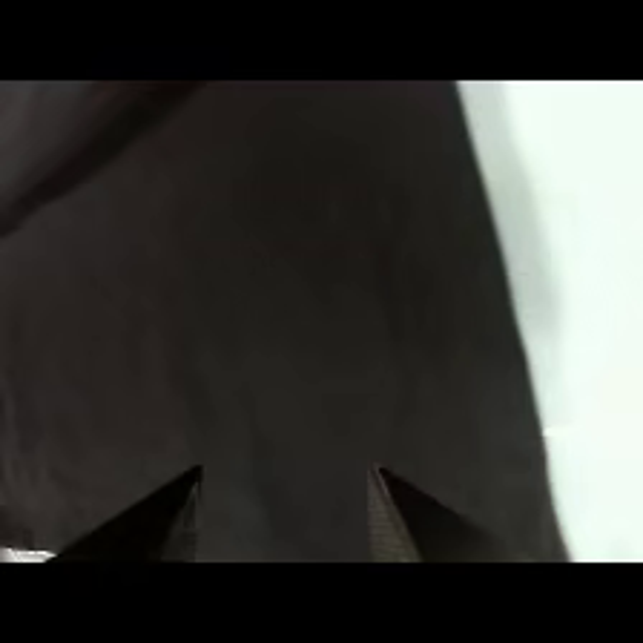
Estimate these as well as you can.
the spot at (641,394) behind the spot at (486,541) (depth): 0.034 metres
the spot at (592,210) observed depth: 0.168 metres
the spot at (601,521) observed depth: 0.194 metres
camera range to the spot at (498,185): 0.180 metres
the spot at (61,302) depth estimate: 0.316 metres
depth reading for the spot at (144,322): 0.283 metres
